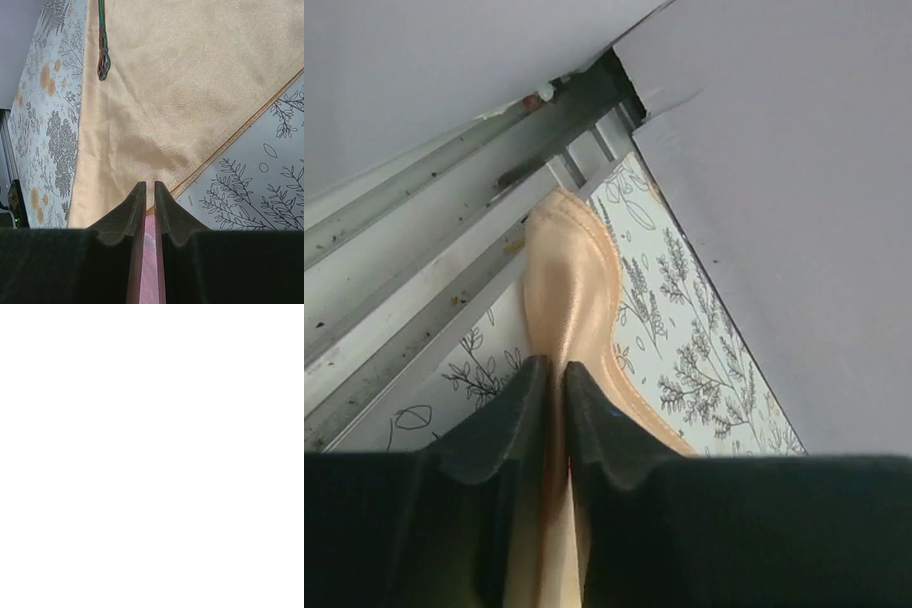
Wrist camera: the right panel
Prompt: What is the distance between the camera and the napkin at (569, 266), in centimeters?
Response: 14.5 centimeters

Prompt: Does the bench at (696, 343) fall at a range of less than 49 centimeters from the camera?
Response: yes

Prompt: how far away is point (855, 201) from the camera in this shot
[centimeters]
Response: 23.4 centimeters

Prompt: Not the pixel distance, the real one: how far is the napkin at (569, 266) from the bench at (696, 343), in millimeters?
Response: 105 millimeters

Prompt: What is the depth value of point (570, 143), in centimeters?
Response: 22.1 centimeters

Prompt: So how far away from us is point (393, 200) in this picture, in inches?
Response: 7.2 inches

